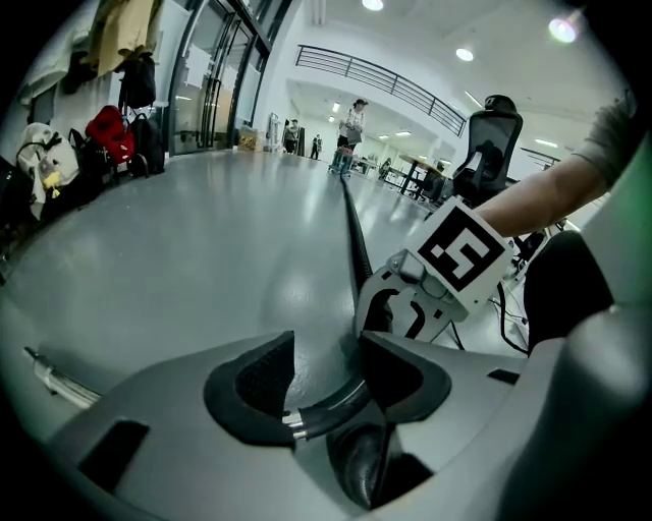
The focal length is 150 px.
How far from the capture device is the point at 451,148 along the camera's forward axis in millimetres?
4258

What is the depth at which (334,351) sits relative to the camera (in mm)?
212

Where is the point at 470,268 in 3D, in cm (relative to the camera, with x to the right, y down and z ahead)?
(12.0, 1.0, 10.1)

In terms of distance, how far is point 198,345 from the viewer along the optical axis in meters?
0.153

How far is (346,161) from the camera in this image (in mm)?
2257

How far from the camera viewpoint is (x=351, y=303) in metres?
0.299

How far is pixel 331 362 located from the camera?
7.71 inches

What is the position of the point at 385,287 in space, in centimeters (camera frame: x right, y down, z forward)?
(7.2, 3.8, 17.8)

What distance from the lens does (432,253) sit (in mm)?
118

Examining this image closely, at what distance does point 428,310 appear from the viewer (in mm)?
144

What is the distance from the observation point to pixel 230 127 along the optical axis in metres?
2.263

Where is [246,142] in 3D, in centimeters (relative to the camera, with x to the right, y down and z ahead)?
(-178.4, -252.7, 272.0)
